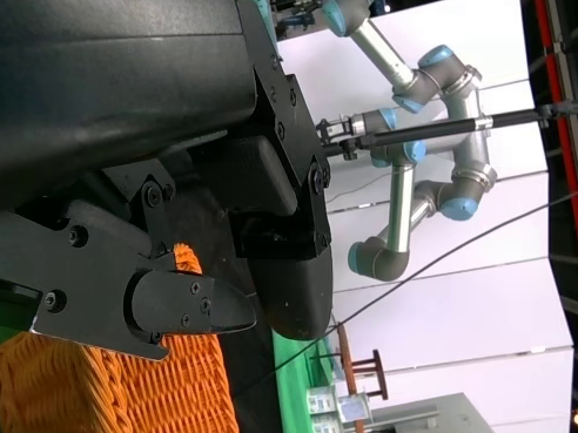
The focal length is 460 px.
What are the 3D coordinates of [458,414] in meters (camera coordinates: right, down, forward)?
(0.551, 0.645, 1.474)

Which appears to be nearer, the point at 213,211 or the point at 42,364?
the point at 42,364

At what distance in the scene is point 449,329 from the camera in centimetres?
206.2

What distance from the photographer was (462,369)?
2.04 metres

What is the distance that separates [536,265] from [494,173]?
2.015 feet

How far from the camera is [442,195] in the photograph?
173.3cm

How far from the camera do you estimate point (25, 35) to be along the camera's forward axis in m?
0.06

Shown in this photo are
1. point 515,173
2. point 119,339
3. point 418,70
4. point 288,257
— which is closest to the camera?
point 119,339

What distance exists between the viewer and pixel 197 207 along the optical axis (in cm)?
88.4

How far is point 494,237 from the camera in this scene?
2063mm

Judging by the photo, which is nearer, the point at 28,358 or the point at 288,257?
the point at 288,257

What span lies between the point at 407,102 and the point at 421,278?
0.84 metres

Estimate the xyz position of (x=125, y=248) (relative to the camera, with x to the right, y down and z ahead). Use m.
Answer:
(-0.037, 0.007, 0.100)

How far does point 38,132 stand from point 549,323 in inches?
91.27

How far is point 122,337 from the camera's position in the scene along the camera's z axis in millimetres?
100

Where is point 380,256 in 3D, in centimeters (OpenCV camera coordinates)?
(30.3, 13.5, 154.9)

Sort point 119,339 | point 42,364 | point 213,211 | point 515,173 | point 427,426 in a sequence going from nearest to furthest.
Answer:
point 119,339 → point 42,364 → point 213,211 → point 427,426 → point 515,173

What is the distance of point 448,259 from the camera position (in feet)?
6.89

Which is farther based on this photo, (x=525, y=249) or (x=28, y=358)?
(x=525, y=249)

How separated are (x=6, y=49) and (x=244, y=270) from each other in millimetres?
826

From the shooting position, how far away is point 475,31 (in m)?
1.94

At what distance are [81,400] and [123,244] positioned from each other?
145mm

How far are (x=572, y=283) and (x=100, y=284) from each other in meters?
4.99
